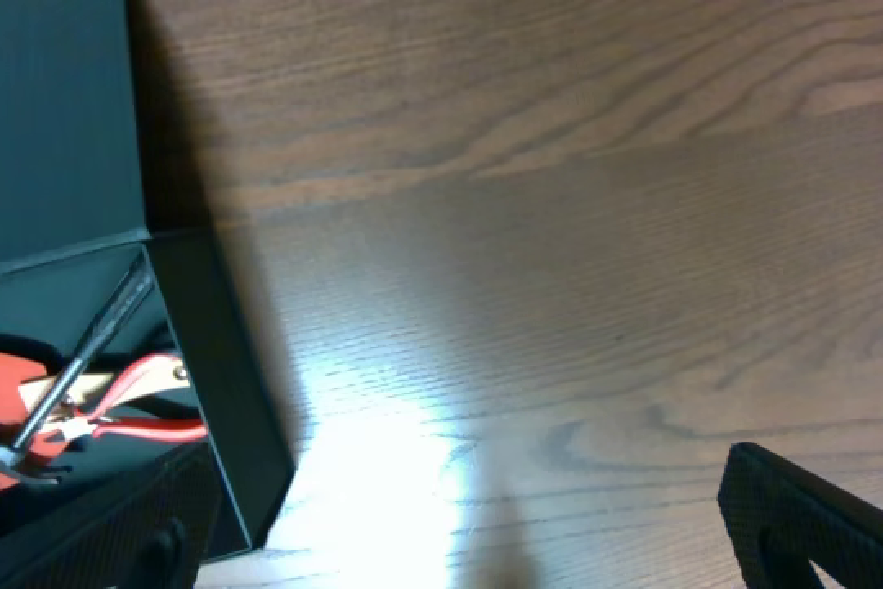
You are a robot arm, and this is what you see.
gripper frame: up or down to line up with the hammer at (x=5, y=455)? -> down
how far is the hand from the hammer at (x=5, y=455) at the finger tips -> 376mm
